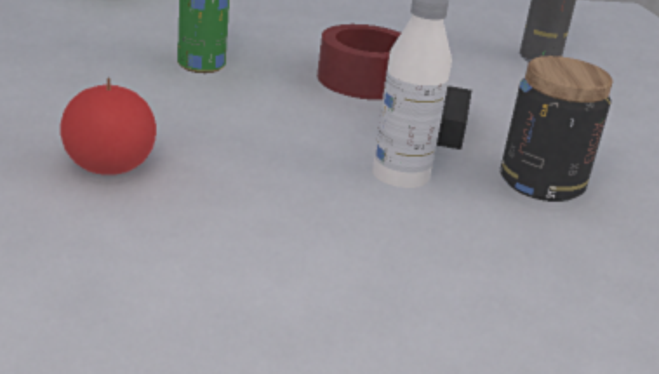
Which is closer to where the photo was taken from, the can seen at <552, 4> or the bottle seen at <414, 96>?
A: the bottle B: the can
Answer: A: the bottle
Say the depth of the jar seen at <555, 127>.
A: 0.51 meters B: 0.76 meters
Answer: B: 0.76 meters
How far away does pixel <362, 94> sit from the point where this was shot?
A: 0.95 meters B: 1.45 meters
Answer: A: 0.95 meters
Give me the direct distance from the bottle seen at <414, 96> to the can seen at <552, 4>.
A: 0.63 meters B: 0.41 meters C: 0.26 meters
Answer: B: 0.41 meters
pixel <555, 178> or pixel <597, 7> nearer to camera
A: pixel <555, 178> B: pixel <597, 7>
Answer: A: pixel <555, 178>
